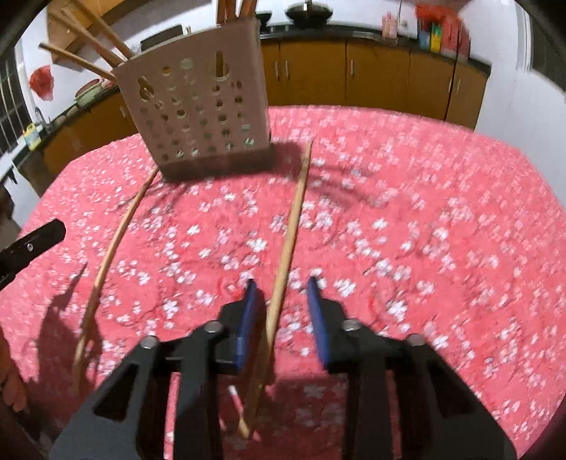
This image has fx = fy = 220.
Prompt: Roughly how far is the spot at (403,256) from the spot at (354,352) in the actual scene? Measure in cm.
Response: About 9.2 cm.

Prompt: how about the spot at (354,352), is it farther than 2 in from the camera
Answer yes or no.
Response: yes

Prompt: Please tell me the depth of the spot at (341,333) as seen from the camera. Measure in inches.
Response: It's roughly 3.0 in from the lens.

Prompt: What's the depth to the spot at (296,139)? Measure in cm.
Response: Estimated at 24.3 cm.

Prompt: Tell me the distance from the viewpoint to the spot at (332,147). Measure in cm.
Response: It's about 22.6 cm away.

